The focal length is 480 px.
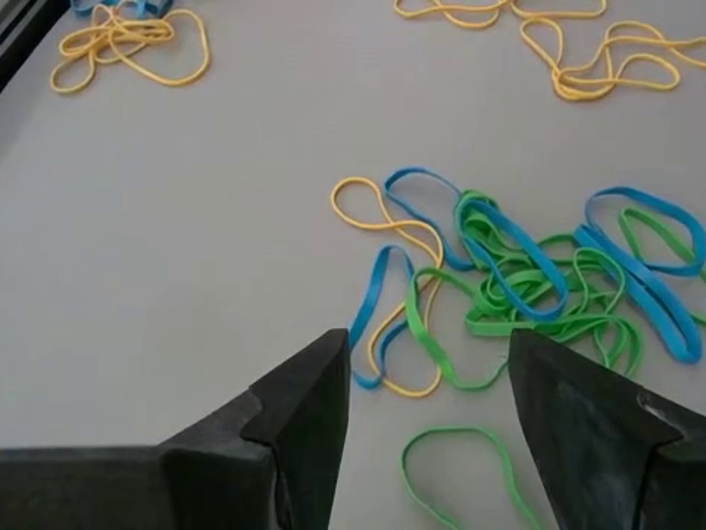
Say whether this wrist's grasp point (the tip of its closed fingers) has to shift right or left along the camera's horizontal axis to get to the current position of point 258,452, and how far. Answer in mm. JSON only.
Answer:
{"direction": "left", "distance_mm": 29}

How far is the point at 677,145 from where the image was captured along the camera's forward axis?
27.5cm

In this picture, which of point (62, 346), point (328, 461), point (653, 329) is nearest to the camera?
point (328, 461)

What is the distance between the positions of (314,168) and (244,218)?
5.1 cm

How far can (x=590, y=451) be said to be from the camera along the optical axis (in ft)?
0.227

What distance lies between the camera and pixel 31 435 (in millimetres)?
230

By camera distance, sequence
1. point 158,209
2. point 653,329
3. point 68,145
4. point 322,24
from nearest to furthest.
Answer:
point 653,329, point 158,209, point 68,145, point 322,24

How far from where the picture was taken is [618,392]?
70 millimetres

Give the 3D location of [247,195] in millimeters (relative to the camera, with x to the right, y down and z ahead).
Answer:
(-62, -41, 286)

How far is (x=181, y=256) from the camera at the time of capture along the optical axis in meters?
0.269

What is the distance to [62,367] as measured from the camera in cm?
24.5

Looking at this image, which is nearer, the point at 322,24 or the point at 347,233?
the point at 347,233

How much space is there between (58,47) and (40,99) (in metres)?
0.053

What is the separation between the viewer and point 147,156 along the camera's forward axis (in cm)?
30.8

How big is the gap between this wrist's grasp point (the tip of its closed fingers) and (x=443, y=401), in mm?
120

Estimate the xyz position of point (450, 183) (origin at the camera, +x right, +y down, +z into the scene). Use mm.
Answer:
(57, -48, 276)

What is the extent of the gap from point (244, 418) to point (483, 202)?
0.701ft

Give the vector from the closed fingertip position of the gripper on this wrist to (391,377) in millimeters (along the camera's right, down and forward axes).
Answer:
(1, 34, 117)

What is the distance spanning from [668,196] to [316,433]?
0.269 meters

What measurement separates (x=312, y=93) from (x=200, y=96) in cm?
7.7

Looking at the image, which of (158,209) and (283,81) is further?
(283,81)

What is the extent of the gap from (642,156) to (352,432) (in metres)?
0.230

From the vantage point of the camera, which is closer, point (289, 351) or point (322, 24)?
point (289, 351)

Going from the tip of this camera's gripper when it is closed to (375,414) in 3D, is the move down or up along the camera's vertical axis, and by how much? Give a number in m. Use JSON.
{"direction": "down", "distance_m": 0.049}

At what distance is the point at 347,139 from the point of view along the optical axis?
30.0 centimetres

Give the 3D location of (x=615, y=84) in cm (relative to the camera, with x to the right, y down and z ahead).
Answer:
(17.3, -11.9, 30.1)

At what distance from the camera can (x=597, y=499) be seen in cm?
6.7
